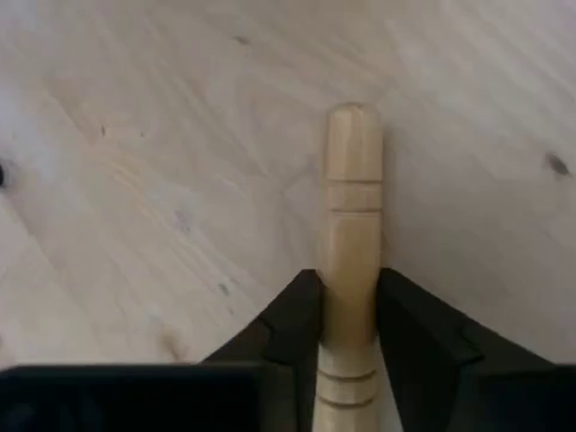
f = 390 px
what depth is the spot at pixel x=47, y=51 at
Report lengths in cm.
14.0

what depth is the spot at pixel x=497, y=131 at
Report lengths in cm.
8.7

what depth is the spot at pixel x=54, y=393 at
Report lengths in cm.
3.6

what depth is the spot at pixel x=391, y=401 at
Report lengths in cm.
10.2

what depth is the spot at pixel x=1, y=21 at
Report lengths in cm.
14.8

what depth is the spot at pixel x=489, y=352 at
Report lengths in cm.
5.9

